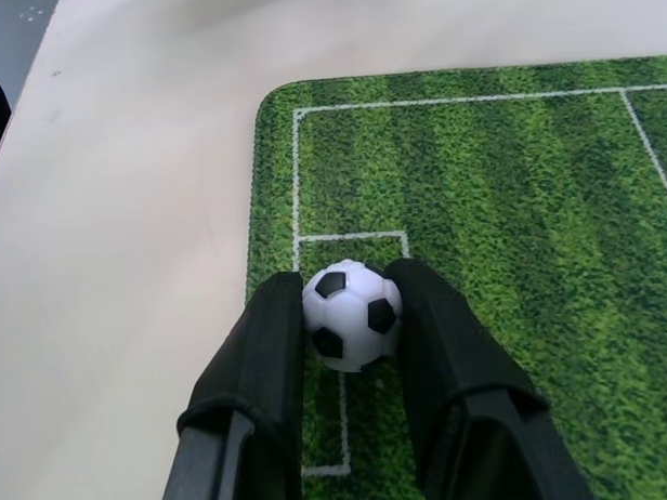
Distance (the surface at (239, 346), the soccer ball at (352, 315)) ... 0.022 metres.
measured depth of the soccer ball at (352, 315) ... 0.079 metres.
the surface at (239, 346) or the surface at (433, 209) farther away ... The surface at (433, 209).
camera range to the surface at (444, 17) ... 0.163 metres.
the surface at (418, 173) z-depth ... 0.128 metres.
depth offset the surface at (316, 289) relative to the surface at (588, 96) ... -0.051 metres.
